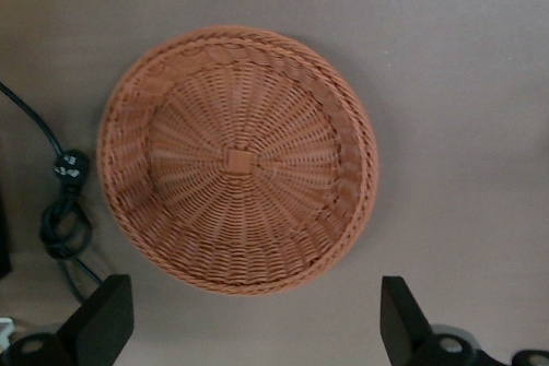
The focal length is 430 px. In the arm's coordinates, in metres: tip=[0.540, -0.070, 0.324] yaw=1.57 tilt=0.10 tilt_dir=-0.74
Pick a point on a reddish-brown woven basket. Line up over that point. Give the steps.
Reddish-brown woven basket: at (238, 164)
Where the gripper would land: (297, 125)
Error right in the image ≈ -0.067 m
Error up in the image ≈ -0.045 m
Image right, in the arm's axes = (cos(yaw), sin(yaw)) = (cos(1.57), sin(1.57)) = (0.001, 1.000)
Image up, in the arm's axes = (-sin(yaw), cos(yaw)) = (-1.000, 0.001)
Move = error right * image right + error up * image up = -0.067 * (0.001, 1.000) + (-0.045) * (-1.000, 0.001) = (0.045, -0.067) m
New position = tip + move = (0.540, -0.070) + (0.045, -0.067) = (0.585, -0.137) m
Distance to move = sqrt(0.045^2 + (-0.067)^2) = 0.081 m
Lined up already (within 0.02 m)? 0.081 >= 0.02, so no
